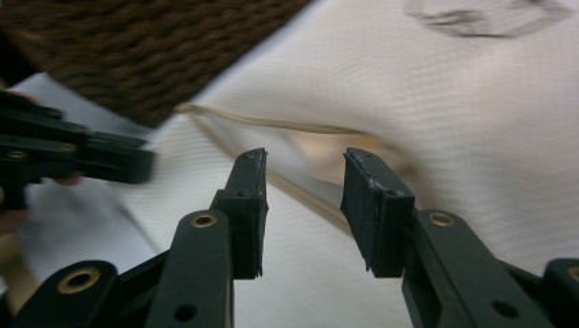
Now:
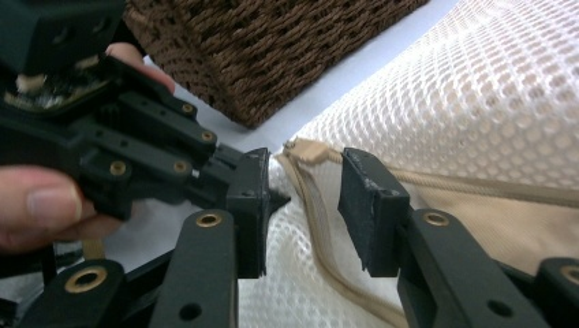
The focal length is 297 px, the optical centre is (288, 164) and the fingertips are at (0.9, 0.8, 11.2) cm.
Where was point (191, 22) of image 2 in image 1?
[91, 43]
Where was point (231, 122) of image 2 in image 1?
[134, 124]
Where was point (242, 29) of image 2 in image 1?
[137, 48]
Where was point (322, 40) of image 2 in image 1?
[206, 55]
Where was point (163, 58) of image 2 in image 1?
[62, 73]
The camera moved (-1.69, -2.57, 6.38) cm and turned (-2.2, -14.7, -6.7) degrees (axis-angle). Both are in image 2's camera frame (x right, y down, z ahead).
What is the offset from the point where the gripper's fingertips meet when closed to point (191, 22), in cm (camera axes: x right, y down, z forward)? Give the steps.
Match in image 1: (91, 43)
Lens distortion: small
Corrected for the turn = (91, 43) rotated by (2.2, 14.7, 6.7) degrees = (198, 29)
Parallax in x = 198 - 191 = 7 px, too small to triangulate
Estimated depth ~ 16.4 cm
Right of the camera = (x - centre x) * depth / focal length = (191 - 288) * 16.4 / 297 = -5.4 cm
Down from the camera = (y - centre y) * depth / focal length = (22 - 164) * 16.4 / 297 = -7.8 cm
From the fingertips = (right, down, depth) - fingertips = (-5.4, -7.8, 16.4) - (0.9, 0.8, 11.2) = (-6.3, -8.6, 5.2) cm
Between the fingers? no
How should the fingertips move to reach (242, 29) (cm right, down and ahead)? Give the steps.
Match in image 1: (137, 48)
Lens distortion: small
Corrected for the turn = (137, 48) rotated by (2.2, 14.7, 6.7) degrees = (235, 33)
Parallax in x = 235 - 242 = -7 px, too small to triangulate
Estimated depth ~ 18.1 cm
Right of the camera = (x - centre x) * depth / focal length = (242 - 288) * 18.1 / 297 = -2.8 cm
Down from the camera = (y - centre y) * depth / focal length = (29 - 164) * 18.1 / 297 = -8.2 cm
From the fingertips = (right, down, depth) - fingertips = (-2.8, -8.2, 18.1) - (0.9, 0.8, 11.2) = (-3.7, -9.0, 6.9) cm
Between the fingers? no
